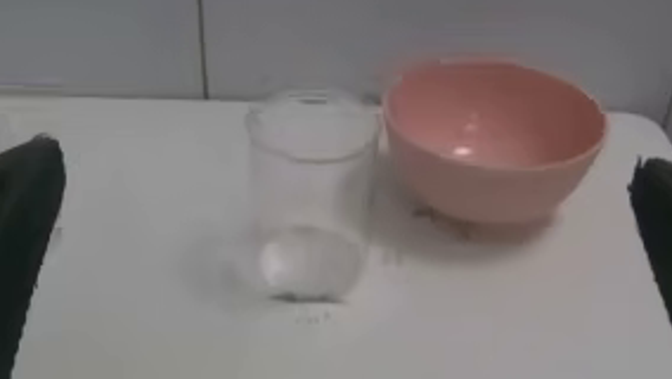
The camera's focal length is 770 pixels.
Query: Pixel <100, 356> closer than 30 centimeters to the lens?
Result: no
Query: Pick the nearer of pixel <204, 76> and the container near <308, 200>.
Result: the container near <308, 200>
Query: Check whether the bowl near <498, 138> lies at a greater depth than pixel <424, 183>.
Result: yes
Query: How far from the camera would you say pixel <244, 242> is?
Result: 51.9 centimeters
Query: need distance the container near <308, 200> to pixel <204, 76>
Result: 27.2 centimeters
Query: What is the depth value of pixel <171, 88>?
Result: 66.9 centimeters
